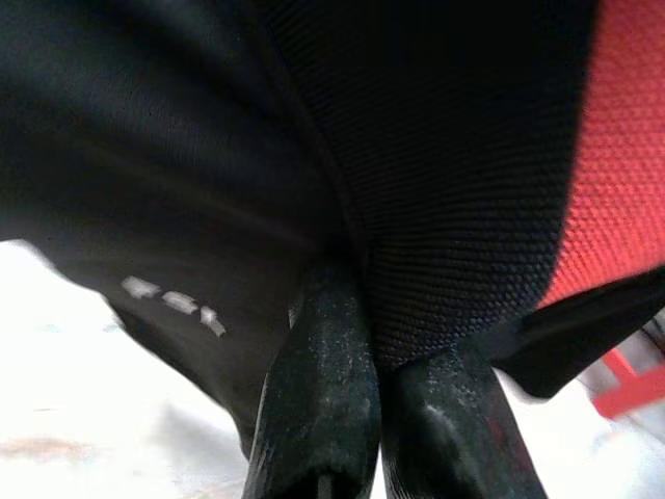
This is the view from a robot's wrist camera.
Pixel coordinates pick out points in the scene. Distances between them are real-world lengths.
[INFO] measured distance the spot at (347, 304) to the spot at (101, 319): 858 millimetres
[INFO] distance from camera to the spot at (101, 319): 791 millimetres
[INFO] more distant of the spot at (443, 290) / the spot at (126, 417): the spot at (126, 417)
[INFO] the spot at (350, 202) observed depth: 79 millimetres
